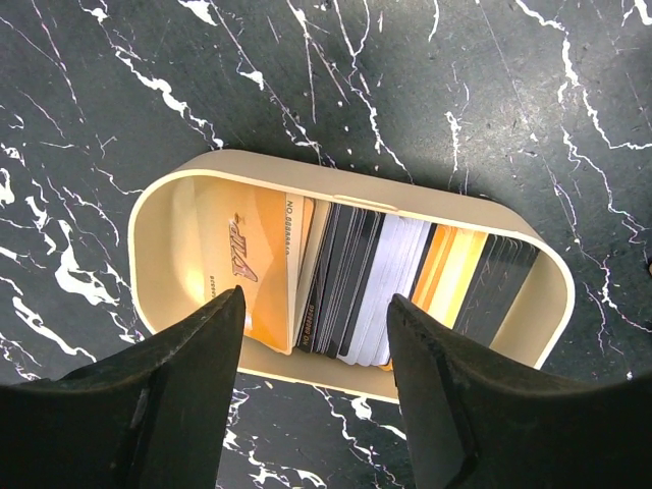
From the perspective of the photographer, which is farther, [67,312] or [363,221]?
[67,312]

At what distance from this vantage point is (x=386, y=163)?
0.187 m

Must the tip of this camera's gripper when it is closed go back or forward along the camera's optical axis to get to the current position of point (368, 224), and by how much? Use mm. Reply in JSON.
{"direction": "forward", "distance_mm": 20}

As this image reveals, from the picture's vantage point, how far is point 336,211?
169mm

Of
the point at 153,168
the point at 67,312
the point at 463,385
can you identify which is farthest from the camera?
the point at 67,312

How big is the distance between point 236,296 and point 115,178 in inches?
4.44

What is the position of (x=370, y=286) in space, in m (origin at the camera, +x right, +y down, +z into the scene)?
(0.024, 0.018, 0.183)

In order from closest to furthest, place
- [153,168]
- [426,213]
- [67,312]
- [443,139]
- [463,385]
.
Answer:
[463,385] < [426,213] < [443,139] < [153,168] < [67,312]

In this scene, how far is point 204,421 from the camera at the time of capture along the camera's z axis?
10.1 cm

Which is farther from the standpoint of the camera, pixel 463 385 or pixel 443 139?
pixel 443 139

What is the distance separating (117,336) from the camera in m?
0.256

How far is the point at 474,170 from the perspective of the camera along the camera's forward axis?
18.4 cm

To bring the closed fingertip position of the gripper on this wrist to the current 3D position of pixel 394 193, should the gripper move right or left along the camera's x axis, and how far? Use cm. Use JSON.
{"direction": "right", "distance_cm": 3.3}

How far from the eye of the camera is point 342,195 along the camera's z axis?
153 mm

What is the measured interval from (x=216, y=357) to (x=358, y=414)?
184 millimetres

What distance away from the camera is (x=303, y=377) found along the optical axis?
19.8cm

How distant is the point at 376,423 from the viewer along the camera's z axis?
0.885 ft

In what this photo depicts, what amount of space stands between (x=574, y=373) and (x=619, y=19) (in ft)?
0.604

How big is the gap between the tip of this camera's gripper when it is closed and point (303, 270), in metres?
0.034

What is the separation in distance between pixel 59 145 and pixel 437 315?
0.669 ft

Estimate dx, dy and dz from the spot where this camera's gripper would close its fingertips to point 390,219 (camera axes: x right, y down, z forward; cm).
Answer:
(3.2, -3.0, 1.7)

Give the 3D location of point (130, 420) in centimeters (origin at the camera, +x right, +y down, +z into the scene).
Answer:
(-2.9, 2.7, 6.2)

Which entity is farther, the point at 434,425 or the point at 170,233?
the point at 170,233

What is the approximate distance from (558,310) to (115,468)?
17.0 centimetres

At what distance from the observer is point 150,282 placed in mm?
191

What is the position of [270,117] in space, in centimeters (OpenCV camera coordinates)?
(-2.2, -5.9, 18.2)

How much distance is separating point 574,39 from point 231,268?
17.5cm
